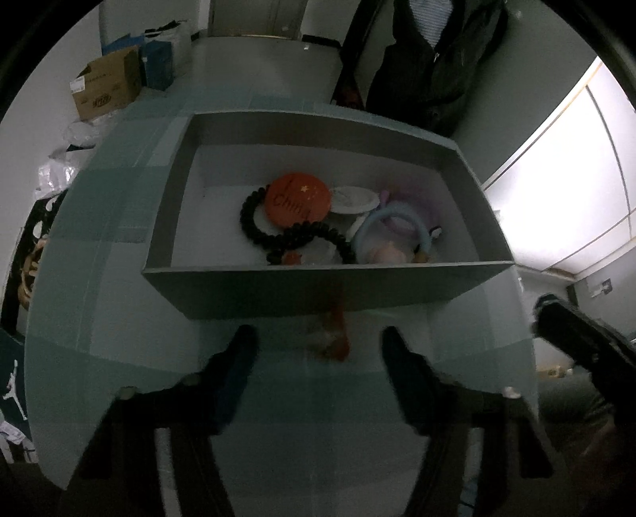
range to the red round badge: 14.6 centimetres
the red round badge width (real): 4.2 centimetres
